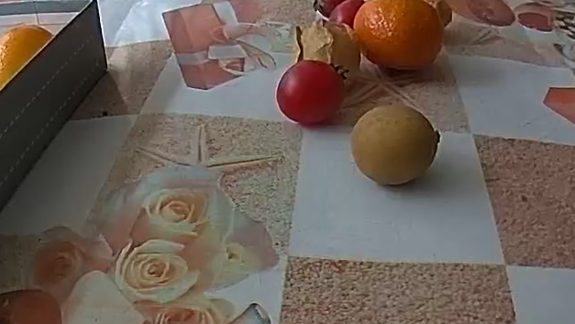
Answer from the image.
Would panning the wrist camera slightly right bring the kiwi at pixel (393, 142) nearer the image centre?

yes

Someone sees this photo directly on a screen. Which half, right or left, should they look at to find the kiwi?

right

